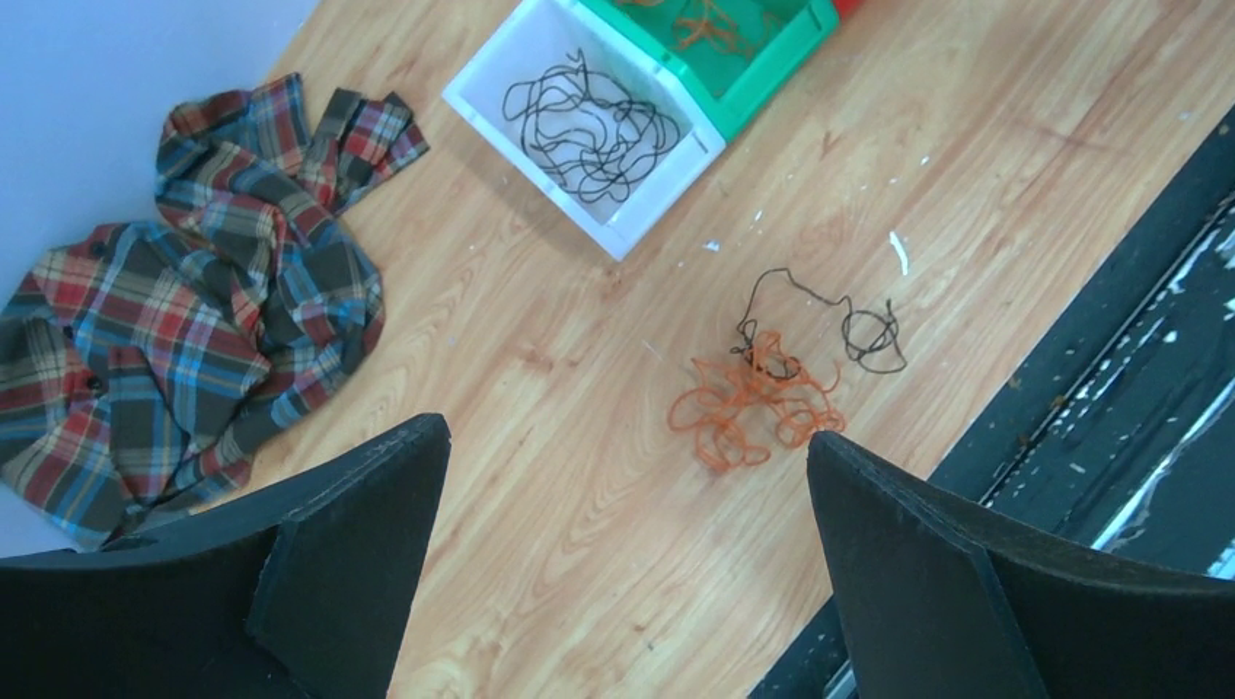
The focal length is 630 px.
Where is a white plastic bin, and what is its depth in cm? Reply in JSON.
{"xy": [551, 29], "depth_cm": 48.7}
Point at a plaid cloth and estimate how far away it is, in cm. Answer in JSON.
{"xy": [191, 324], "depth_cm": 53.4}
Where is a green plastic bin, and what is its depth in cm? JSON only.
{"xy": [731, 83], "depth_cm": 50.0}
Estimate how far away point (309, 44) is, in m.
0.615
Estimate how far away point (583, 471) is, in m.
0.494
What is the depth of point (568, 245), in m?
0.522
